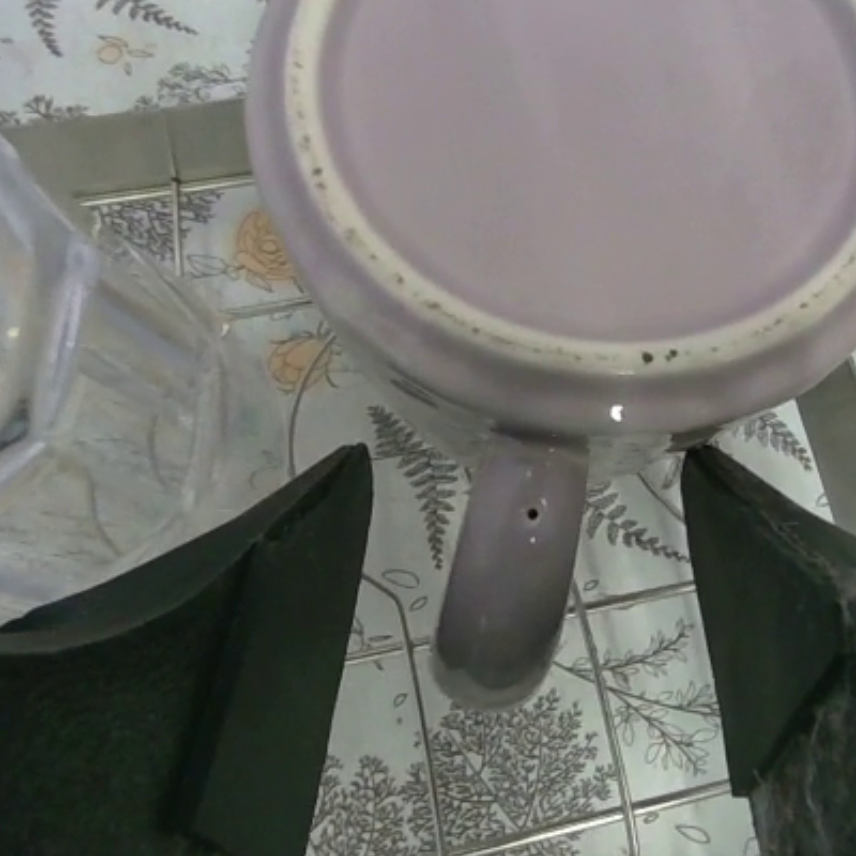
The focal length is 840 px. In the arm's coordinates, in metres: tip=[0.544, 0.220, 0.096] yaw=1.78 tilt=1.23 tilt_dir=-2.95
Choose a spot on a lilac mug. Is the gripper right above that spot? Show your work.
Lilac mug: pixel (593, 129)
Spot straight below the gripper: (528, 467)
Offset right in the picture ≈ 0.007 m
Offset up in the picture ≈ 0.038 m
Picture right, in the arm's axes = (cos(yaw), sin(yaw)) = (cos(1.78), sin(1.78)) = (-0.208, 0.978)
Picture up, in the arm's axes = (-sin(yaw), cos(yaw)) = (-0.978, -0.208)
Move = offset right × picture right + offset up × picture up = 0.007 × (-0.208, 0.978) + 0.038 × (-0.978, -0.208) = (-0.039, -0.001) m
New position = tip + move = (0.544, 0.220) + (-0.039, -0.001) = (0.505, 0.219) m
Distance to move = √((-0.039)² + (-0.001)²) = 0.039 m
Lined up (within 0.02 m)? 0.039 ≥ 0.02, so no
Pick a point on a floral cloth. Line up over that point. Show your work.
Floral cloth: pixel (103, 37)
Spot straight below the gripper: (528, 467)
Offset right in the picture ≈ -0.136 m
Offset up in the picture ≈ 0.160 m
Picture right, in the arm's axes = (cos(yaw), sin(yaw)) = (cos(1.78), sin(1.78)) = (-0.208, 0.978)
Picture up, in the arm's axes = (-sin(yaw), cos(yaw)) = (-0.978, -0.208)
Move = offset right × picture right + offset up × picture up = -0.136 × (-0.208, 0.978) + 0.160 × (-0.978, -0.208) = (-0.128, -0.166) m
New position = tip + move = (0.544, 0.220) + (-0.128, -0.166) = (0.416, 0.054) m
Distance to move = √((-0.128)² + (-0.166)²) = 0.210 m
Lined up before moving (within 0.02 m)? 0.210 ≥ 0.02, so no
